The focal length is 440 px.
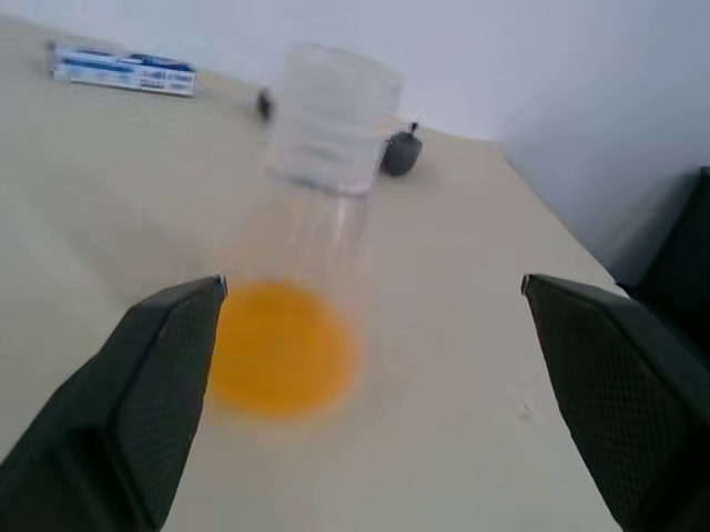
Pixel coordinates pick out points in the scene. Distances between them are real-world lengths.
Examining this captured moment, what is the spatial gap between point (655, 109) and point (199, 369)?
101.4 centimetres

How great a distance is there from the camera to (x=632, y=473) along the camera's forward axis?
6.5cm

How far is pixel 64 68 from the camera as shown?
0.497 m

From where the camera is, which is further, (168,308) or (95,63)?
(95,63)

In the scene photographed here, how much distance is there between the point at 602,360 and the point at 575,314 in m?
0.011

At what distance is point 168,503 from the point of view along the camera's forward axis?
0.069 metres

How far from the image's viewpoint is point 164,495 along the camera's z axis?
0.224ft

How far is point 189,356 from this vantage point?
0.258 ft

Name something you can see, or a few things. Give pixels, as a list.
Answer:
- flask (317, 222)

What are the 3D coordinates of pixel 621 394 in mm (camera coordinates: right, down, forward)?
(42, 20, 67)

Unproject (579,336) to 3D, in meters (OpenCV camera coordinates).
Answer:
(0.041, 0.013, 0.078)

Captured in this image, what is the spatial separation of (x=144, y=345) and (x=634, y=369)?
0.238 ft

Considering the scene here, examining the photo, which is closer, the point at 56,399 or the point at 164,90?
the point at 56,399

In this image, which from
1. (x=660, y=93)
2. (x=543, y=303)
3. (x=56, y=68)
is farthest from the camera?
(x=660, y=93)

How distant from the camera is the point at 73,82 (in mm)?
508

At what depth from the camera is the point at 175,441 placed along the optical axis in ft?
0.237

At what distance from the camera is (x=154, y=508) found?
0.213 ft

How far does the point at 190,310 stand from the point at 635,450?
76 millimetres
